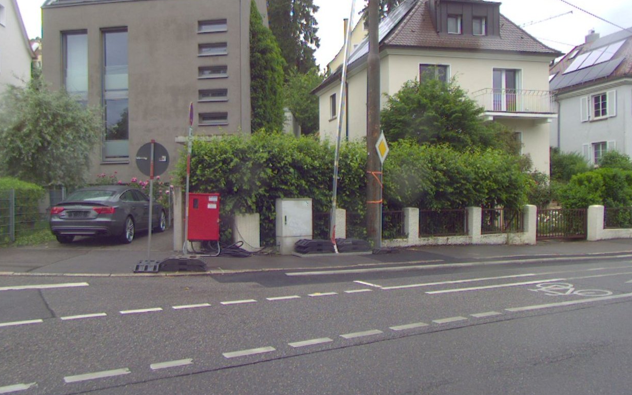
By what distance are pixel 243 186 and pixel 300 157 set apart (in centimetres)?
148

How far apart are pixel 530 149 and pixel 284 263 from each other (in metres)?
20.8

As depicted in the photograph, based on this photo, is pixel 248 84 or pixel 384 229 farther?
pixel 248 84

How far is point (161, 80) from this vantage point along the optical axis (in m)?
18.2

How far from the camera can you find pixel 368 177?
12710 millimetres

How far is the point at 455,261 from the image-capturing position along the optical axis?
11231mm

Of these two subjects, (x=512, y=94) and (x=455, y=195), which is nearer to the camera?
(x=455, y=195)

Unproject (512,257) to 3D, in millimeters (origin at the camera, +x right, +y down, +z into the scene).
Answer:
(4440, 1322, 12278)

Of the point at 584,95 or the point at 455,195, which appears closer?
the point at 455,195

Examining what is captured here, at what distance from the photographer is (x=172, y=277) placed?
8198 mm

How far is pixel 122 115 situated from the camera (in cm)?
2209

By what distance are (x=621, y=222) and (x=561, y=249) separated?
7.02m

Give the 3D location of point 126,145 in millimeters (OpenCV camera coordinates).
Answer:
(-7089, -1857, 18221)

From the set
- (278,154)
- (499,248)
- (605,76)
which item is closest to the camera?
(278,154)

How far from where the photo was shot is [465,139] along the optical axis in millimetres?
18617

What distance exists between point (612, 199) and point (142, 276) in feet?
58.8

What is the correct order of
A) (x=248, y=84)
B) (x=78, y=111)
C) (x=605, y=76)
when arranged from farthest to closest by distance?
(x=605, y=76)
(x=248, y=84)
(x=78, y=111)

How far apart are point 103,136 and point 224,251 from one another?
34.8 feet

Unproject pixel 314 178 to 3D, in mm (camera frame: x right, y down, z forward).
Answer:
(-76, -435, 12355)

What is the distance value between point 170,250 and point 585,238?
14023 millimetres

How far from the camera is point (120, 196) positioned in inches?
467

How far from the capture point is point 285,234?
1141cm

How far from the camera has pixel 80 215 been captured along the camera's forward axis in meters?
11.1
